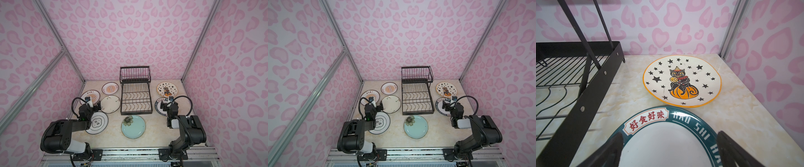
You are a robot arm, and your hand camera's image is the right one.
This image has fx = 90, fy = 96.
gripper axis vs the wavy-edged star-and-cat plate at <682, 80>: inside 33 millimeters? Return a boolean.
false
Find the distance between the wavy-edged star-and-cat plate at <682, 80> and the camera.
280 millimeters
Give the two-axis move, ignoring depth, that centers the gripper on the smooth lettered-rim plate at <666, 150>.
left by 3 millimeters, then down by 78 millimeters
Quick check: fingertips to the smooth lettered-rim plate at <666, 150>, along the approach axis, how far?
32 millimeters
